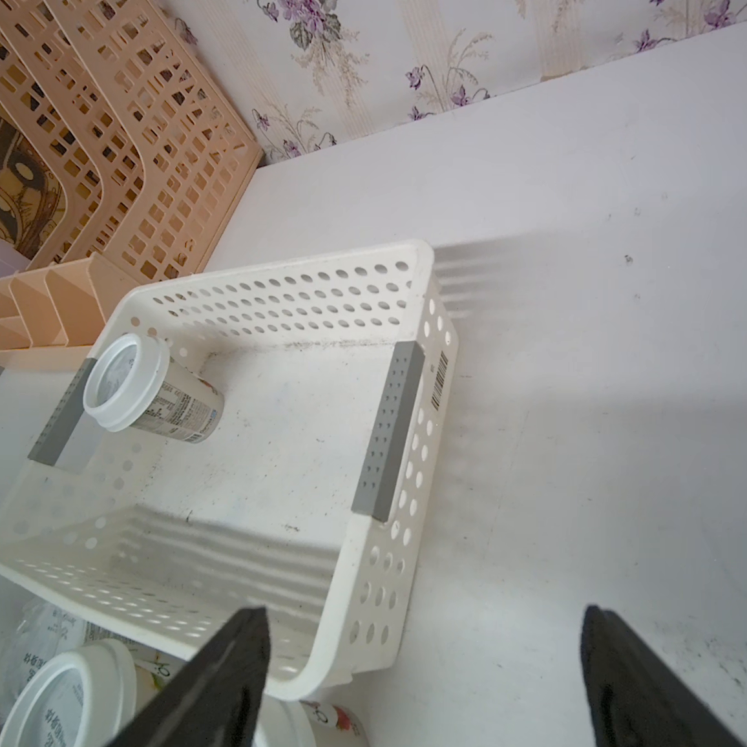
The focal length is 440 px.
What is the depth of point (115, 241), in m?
0.43
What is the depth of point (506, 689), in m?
0.20
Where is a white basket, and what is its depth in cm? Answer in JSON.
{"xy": [185, 531], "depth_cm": 33.2}
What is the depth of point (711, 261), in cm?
26.0
